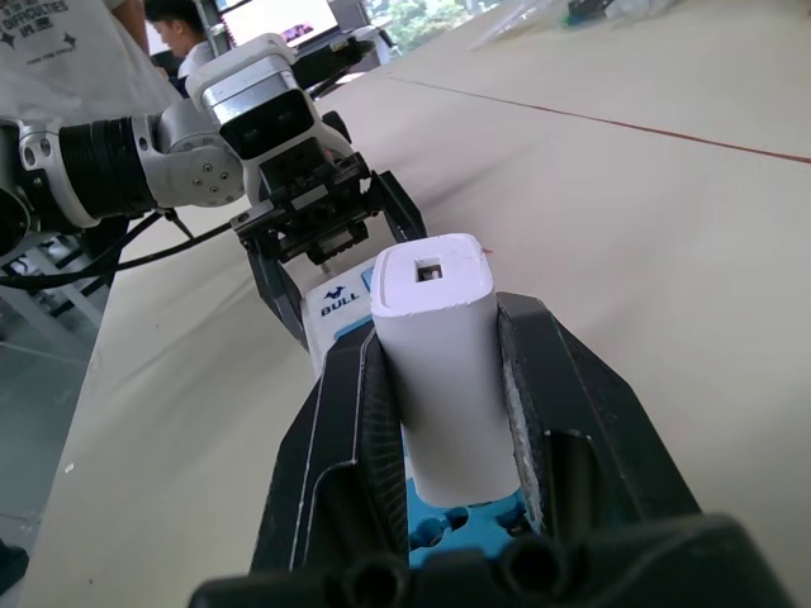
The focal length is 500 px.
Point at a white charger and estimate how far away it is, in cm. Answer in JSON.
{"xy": [435, 309], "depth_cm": 8.2}
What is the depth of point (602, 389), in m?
0.066
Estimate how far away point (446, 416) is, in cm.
8.9
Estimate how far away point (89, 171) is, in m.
0.287
